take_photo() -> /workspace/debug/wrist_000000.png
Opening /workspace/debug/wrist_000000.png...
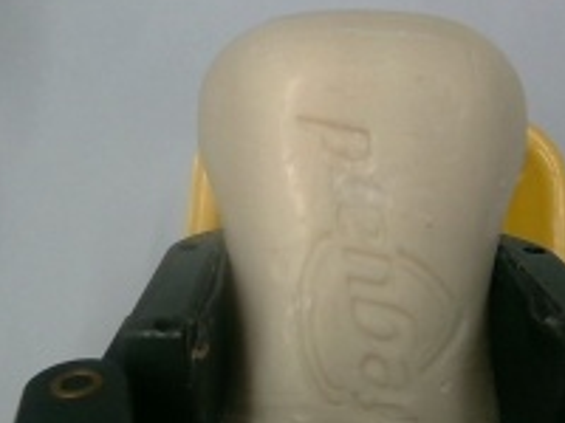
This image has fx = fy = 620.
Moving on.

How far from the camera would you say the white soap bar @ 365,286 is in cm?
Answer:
About 7 cm.
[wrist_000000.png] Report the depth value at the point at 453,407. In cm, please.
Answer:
About 7 cm.
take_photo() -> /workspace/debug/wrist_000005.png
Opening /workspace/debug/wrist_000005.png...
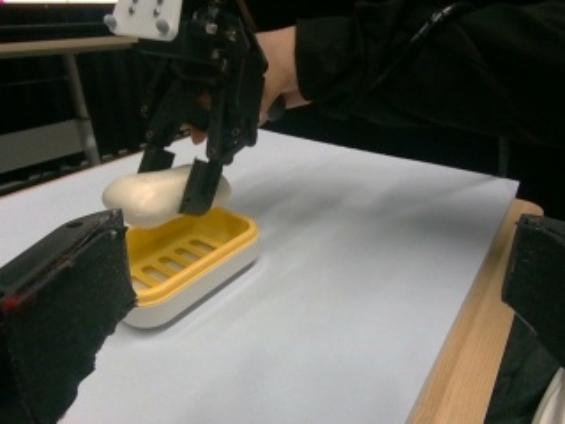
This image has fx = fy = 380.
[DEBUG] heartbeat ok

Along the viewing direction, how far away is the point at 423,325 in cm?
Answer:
About 27 cm.
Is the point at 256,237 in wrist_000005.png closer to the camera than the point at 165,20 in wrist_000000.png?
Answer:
No.
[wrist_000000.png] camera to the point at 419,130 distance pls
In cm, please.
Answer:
About 7 cm.
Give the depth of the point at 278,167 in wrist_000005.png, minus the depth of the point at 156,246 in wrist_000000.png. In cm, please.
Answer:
37 cm.
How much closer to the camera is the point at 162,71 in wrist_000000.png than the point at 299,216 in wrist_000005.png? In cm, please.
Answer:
23 cm.
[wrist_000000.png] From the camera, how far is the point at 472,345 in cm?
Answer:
About 7 cm.
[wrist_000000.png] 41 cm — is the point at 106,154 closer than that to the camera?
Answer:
Yes.
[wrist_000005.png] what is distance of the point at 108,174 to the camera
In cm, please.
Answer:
About 53 cm.
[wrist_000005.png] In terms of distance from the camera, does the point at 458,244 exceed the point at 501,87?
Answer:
Yes.
